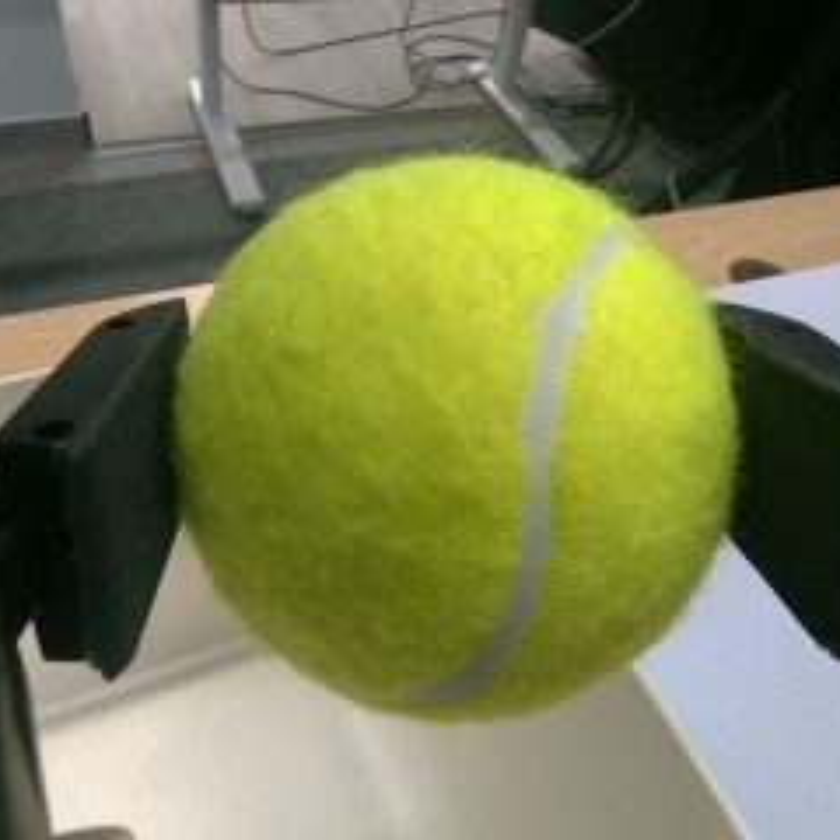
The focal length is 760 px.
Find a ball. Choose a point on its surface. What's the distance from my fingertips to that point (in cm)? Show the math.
Where the fingertips would meet: pixel (428, 387), depth ≈ 10.8 cm
Ball: pixel (453, 411), depth ≈ 5.8 cm
Forward = object depth - fingertip depth = 5.8 - 10.8 = -5.0 cm
Right of the fingertips ≈ 0.0 cm
Down from the fingertips ≈ 0.4 cm
Straight-line distance = √(forward² + right² + down²) = √((-5.0)² + 0.0² + 0.4²) = 5.0 cm
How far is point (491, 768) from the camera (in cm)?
22.9
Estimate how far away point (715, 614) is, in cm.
32.8
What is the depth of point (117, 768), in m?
0.258
